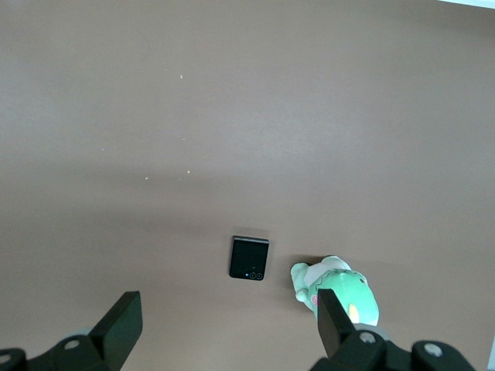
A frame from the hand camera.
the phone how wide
6.9 centimetres
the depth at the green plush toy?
47.4 centimetres
